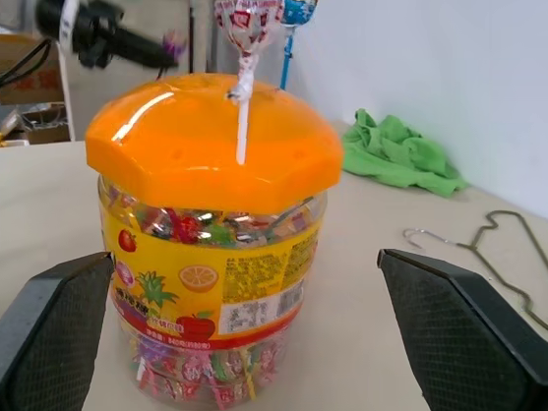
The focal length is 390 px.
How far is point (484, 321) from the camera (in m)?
0.064
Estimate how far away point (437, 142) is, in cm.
74.7
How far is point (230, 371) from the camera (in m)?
0.254
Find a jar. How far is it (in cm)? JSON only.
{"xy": [212, 237], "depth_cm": 19.1}
